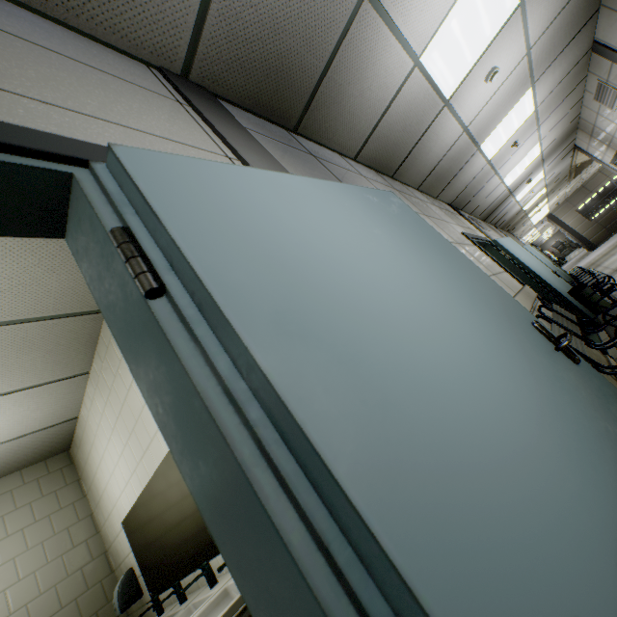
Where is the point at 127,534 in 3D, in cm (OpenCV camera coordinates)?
(-195, 244, 333)

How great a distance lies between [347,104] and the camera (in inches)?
107

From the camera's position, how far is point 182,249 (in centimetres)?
60

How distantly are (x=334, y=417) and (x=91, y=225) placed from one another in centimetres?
69

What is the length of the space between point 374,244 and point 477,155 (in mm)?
5652

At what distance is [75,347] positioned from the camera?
294 cm

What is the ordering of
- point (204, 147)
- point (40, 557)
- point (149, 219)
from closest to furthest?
point (149, 219) < point (204, 147) < point (40, 557)

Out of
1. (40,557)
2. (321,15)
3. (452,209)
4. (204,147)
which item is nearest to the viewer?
(204,147)

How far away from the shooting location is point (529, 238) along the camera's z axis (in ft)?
80.6

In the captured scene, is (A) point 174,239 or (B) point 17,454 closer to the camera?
(A) point 174,239

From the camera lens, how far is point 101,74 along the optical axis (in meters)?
1.25

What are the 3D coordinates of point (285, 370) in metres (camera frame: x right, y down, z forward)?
(-0.04, 0.10, 0.52)

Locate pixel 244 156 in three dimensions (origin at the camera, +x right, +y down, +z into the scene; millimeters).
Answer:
(-292, -691, 1404)

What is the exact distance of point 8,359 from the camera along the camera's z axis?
2.56 m

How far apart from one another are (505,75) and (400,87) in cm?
210

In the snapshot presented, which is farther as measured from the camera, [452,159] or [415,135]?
[452,159]

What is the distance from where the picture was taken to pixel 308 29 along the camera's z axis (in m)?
2.04

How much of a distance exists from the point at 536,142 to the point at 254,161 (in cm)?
818

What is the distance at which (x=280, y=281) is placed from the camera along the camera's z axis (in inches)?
26.6

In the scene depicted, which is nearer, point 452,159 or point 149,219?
point 149,219

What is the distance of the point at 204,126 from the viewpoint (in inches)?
58.8

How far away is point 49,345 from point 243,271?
3020mm

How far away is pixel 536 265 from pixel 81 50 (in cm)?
666
